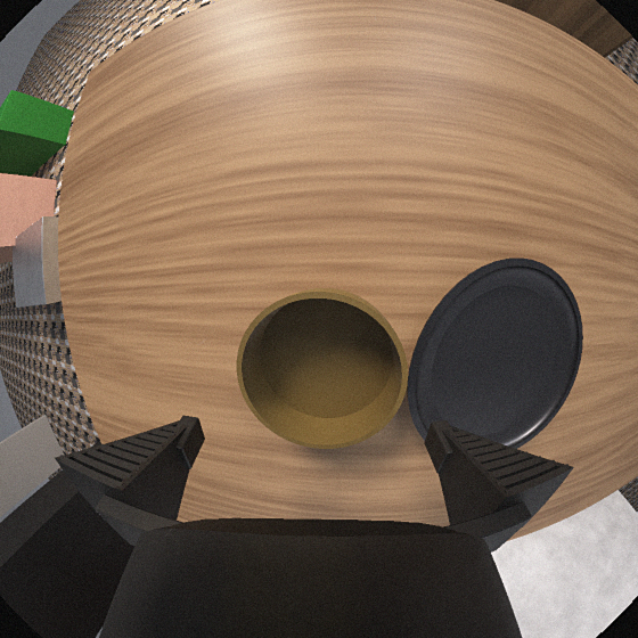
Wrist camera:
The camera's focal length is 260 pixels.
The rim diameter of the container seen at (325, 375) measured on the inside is 7cm.
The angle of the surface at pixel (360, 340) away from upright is 90°.
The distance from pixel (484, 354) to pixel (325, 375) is 9cm.
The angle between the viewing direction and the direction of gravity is 14°.
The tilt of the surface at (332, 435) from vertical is 1°.
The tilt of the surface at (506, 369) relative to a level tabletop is 0°.
